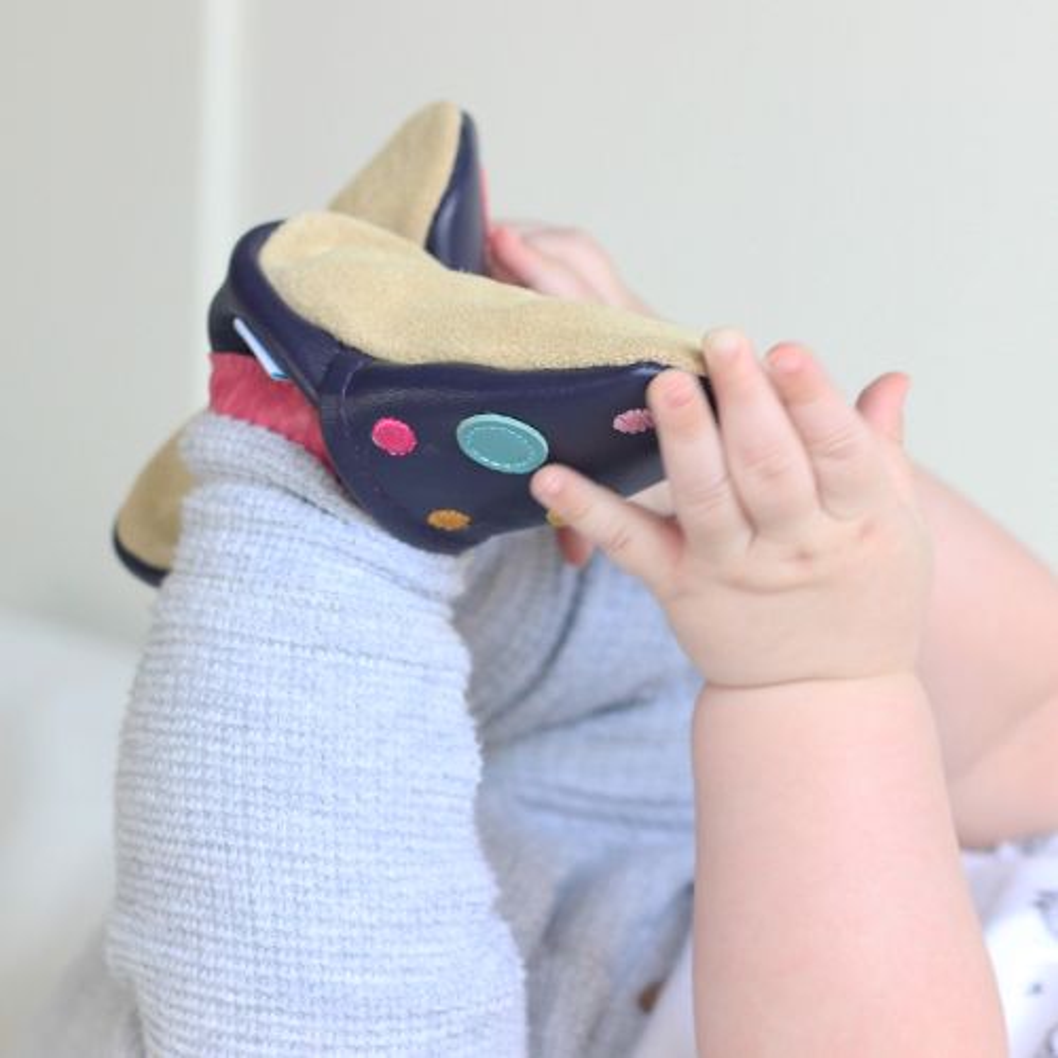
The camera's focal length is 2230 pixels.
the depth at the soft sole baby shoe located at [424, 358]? Approximately 506 mm.
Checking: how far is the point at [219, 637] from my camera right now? Maybe 551 mm.
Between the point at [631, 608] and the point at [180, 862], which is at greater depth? Looks like the point at [631, 608].
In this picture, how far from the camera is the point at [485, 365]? Approximately 493 mm.
